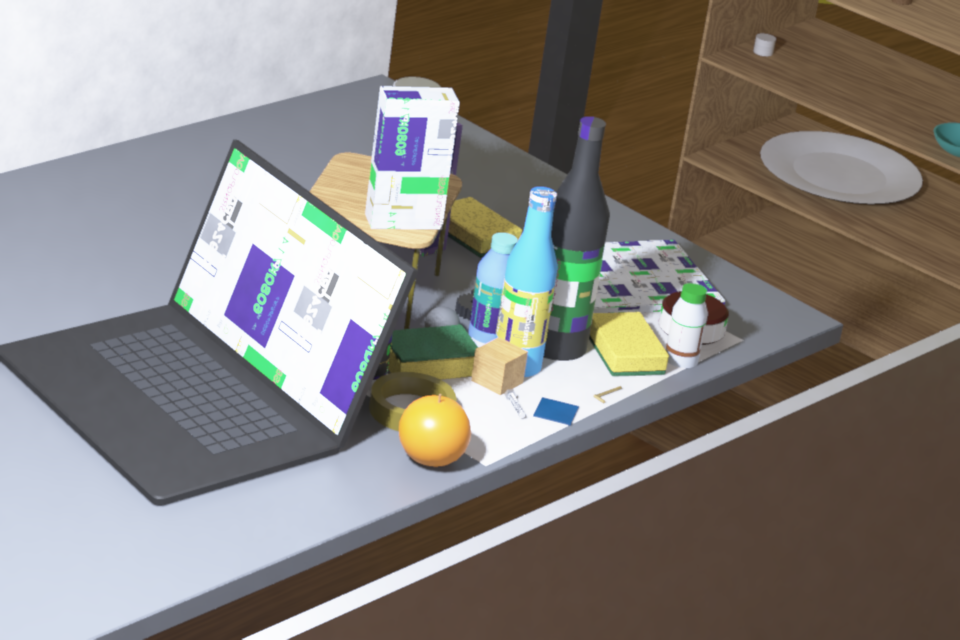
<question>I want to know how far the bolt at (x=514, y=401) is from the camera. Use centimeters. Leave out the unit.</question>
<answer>289</answer>
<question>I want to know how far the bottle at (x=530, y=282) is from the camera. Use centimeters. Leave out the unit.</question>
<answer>290</answer>
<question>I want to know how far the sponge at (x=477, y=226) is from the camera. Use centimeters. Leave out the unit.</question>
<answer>324</answer>
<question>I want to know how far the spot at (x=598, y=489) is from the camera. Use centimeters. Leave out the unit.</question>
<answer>233</answer>
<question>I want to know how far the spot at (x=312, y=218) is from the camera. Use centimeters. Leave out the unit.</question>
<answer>282</answer>
